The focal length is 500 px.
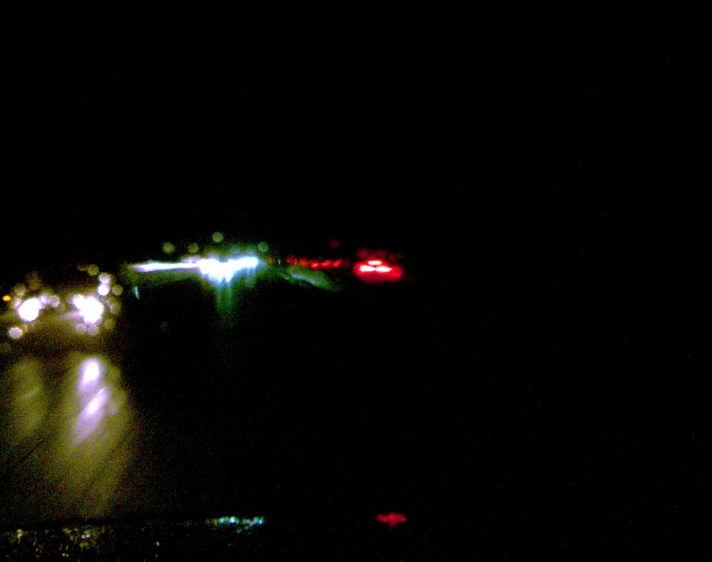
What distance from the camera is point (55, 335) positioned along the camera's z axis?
8303 millimetres

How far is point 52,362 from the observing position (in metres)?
8.16

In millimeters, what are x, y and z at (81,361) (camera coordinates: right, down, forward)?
(-4877, 1465, 8211)

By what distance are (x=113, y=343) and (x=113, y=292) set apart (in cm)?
107

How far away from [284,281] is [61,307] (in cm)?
2289

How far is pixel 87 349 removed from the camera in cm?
871

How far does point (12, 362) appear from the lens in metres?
7.62

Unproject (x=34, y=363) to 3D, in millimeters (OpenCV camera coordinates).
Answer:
(-5485, 1463, 7710)

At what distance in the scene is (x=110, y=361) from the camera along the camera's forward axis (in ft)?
25.4

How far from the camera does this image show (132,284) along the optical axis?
37.8 ft

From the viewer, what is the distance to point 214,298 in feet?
64.9

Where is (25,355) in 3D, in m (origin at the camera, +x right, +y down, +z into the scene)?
(-5.92, 1.38, 8.03)

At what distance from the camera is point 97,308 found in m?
8.78

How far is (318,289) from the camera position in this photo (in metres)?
21.3
